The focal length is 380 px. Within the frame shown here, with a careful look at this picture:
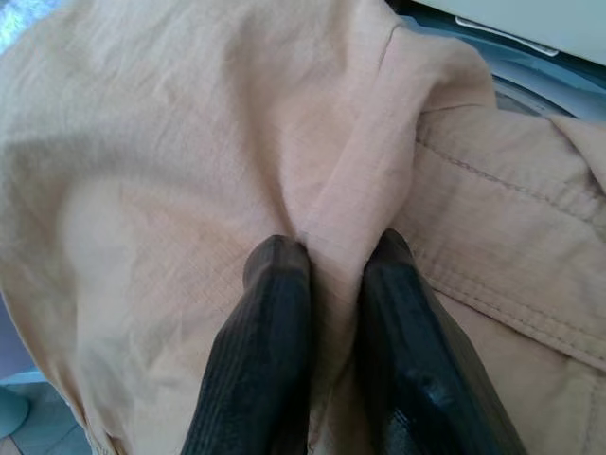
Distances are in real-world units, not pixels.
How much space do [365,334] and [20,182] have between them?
0.127 metres

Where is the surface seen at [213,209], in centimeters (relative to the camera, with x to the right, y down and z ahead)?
(-2.5, -0.3, 10.8)

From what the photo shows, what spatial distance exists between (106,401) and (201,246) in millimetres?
67

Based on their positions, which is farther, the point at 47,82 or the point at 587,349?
the point at 47,82

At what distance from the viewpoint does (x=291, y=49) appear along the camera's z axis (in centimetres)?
11.3

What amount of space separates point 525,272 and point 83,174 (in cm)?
13.1

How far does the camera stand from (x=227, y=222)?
106 mm

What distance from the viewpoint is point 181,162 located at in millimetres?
112

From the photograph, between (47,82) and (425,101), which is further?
(47,82)

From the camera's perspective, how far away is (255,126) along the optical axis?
10.7cm

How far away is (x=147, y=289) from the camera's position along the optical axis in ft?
0.368

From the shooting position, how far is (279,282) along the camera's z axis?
0.219ft

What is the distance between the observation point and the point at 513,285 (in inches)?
3.46

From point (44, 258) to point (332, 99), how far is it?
11.7 centimetres

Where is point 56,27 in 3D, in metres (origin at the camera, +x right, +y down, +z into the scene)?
(-0.085, -0.067, 0.133)

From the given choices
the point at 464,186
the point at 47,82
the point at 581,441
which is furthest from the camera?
the point at 47,82

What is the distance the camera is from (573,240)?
8.7 cm

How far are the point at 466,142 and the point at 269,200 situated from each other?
5.3cm

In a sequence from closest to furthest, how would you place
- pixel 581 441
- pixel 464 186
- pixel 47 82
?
pixel 581 441 < pixel 464 186 < pixel 47 82

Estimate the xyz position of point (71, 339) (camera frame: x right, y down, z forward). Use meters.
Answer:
(-0.085, 0.043, 0.140)

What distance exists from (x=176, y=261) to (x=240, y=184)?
1.12 inches

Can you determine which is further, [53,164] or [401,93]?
[53,164]

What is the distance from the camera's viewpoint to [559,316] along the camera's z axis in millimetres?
83
